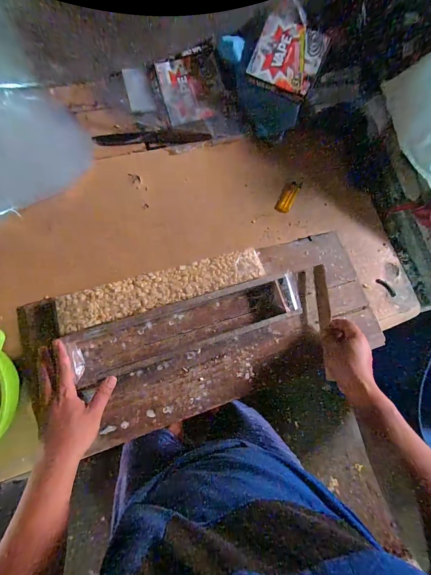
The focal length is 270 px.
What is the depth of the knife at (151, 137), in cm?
60.7
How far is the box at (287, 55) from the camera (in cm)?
56.4
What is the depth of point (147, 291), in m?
0.474
